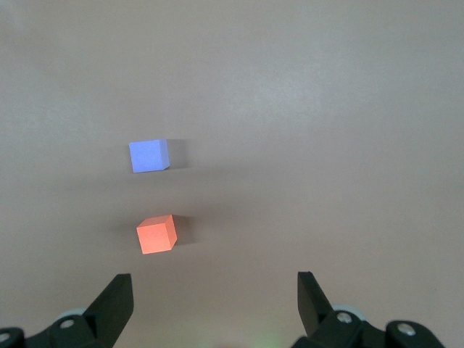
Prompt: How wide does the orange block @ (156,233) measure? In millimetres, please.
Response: roughly 82 mm

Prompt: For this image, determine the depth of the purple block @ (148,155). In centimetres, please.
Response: roughly 54.8 cm

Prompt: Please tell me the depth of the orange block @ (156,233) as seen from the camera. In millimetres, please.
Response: roughly 579 mm

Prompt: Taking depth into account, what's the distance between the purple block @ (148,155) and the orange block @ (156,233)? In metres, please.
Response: roughly 0.163 m

